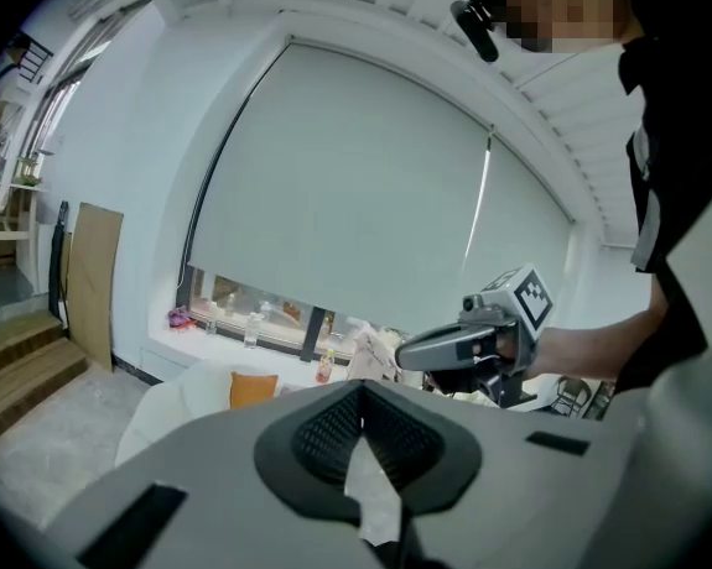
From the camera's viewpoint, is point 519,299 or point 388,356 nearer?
point 519,299

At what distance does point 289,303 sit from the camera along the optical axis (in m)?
1.381

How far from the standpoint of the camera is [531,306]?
150 millimetres

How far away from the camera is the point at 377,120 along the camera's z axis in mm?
1012

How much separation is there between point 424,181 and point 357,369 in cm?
128.4

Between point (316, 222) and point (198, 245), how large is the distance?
781mm

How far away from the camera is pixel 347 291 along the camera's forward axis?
1.123 metres

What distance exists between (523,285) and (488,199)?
147.3 cm

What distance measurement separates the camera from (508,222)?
123.2 cm

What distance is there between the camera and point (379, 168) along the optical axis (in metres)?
1.057

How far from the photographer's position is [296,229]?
1046 mm

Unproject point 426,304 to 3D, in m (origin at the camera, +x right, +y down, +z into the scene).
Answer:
(0.475, 0.137, 1.203)

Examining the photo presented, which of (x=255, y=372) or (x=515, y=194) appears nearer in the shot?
(x=255, y=372)

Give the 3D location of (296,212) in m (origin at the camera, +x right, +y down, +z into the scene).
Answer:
(-0.348, -0.424, 1.035)

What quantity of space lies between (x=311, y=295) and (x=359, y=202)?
0.626 metres

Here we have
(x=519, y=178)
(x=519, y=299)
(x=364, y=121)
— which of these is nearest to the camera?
(x=519, y=299)

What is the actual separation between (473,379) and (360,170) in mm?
1188

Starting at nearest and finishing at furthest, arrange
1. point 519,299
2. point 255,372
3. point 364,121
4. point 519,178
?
point 519,299 < point 255,372 < point 364,121 < point 519,178

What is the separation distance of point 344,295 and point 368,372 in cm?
48.8

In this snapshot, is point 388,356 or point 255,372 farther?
point 388,356

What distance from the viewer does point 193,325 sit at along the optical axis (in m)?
1.030

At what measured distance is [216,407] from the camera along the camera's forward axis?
60.6 centimetres

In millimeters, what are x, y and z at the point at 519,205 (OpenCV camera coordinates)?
(1405, -696, 1233)
